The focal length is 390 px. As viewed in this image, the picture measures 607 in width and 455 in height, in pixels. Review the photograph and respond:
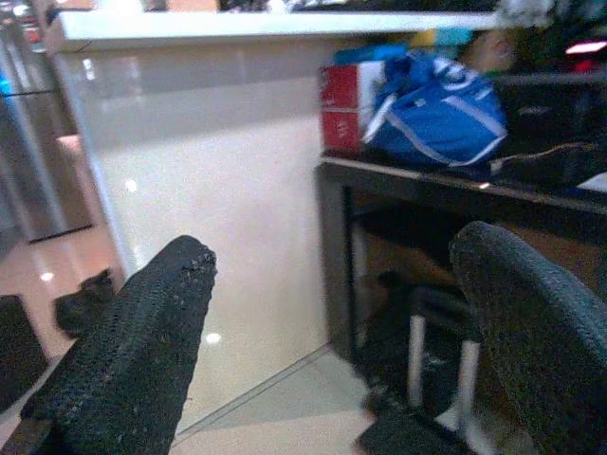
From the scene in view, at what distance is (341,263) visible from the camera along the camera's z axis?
3.529 ft

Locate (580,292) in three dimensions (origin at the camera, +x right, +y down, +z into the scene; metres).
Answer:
(0.048, 0.011, 0.066)

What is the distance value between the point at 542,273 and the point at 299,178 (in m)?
0.98

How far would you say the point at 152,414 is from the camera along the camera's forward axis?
6.7 cm

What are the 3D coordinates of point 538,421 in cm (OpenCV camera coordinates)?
(4.2, 3.4, 6.8)

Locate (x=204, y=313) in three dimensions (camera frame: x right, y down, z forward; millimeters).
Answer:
(-25, 20, 93)

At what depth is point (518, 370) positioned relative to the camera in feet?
0.24

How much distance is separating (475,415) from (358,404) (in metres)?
0.30

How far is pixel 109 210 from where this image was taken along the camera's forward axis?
2.553 ft

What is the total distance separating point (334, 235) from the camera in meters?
1.07

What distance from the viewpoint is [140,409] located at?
0.06 metres

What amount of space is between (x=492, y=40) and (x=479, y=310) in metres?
1.23

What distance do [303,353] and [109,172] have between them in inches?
30.95

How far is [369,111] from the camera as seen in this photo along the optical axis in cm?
92.2

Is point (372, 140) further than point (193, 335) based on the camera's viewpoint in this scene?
Yes

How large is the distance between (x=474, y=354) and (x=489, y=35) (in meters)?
0.86

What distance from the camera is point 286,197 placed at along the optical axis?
102.6cm

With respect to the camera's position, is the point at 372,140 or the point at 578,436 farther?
the point at 372,140

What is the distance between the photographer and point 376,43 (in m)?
1.03

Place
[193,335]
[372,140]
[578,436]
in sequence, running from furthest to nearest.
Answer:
[372,140]
[193,335]
[578,436]

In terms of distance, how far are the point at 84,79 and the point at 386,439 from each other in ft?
3.29

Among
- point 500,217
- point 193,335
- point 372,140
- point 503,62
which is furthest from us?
point 503,62

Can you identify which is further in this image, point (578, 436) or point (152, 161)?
point (152, 161)
